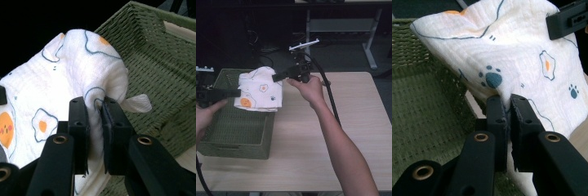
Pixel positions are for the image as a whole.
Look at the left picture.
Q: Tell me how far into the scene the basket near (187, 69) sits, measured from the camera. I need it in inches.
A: 14.6 in.
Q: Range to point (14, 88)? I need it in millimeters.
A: 174 mm.
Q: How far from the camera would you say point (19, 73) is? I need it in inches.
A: 7.0 in.
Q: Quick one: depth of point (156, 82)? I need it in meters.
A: 0.388 m.
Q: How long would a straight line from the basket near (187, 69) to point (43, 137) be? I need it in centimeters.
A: 32.5 cm.
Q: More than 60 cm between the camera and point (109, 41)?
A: No.
